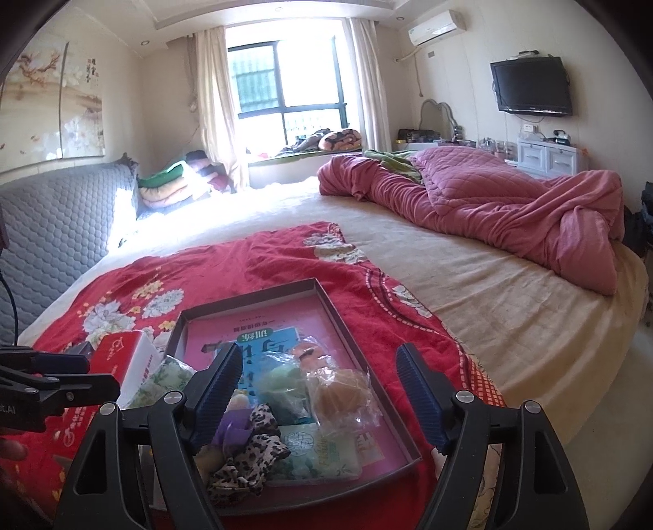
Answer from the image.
Prompt: distance from the spot at (158, 385) to the spot at (494, 192) (cm)?
Response: 76.3

Prompt: How much extra depth does the spot at (209, 108) have over the spot at (508, 356) (cm)?
Response: 182.4

Prompt: how far is the spot at (325, 179) from the spot at (336, 125) in real life
Report lengths in cm.
Response: 285.8

Prompt: How big is the depth gap between the spot at (296, 63) and the spot at (158, 385) (cm)?
Response: 252.0

Prompt: Estimate how far from the lens the spot at (325, 179) is. Report lengths in cm.
Response: 110.4

Prompt: What's the depth of the spot at (336, 125) in this frame (cm)?
Response: 327.9

Prompt: Depth to the spot at (494, 192), please. Report lengths in cm.
Response: 52.4

